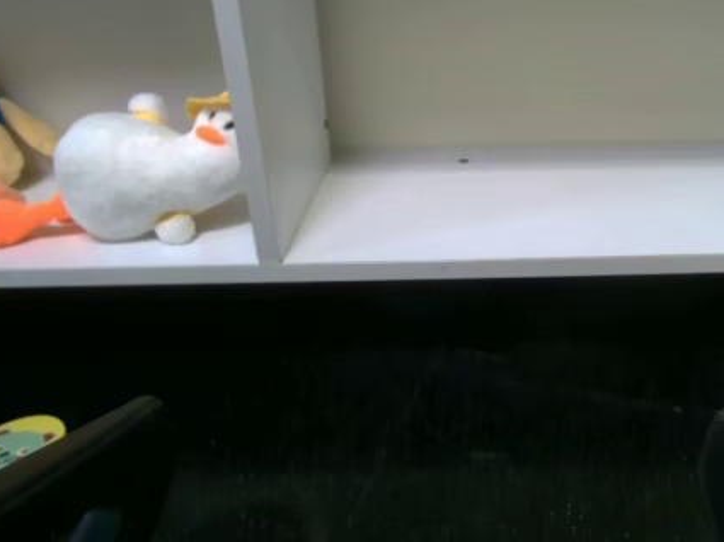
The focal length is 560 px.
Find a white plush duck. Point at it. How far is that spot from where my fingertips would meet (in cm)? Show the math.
Where the fingertips would meet: at (439, 412), depth: about 9.9 cm
White plush duck: at (143, 176), depth: about 32.0 cm
Ahead = object depth - fingertip depth = 32.0 - 9.9 = 22.1 cm
Right of the fingertips: about -17.0 cm
Down from the fingertips: about -6.7 cm
Distance = sqrt(ahead^2 + right^2 + down^2) = sqrt(22.1^2 + (-17.0)^2 + (-6.7)^2) = 28.7 cm
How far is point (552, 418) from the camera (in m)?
0.319
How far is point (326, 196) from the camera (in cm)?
40.0
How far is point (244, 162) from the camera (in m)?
0.293
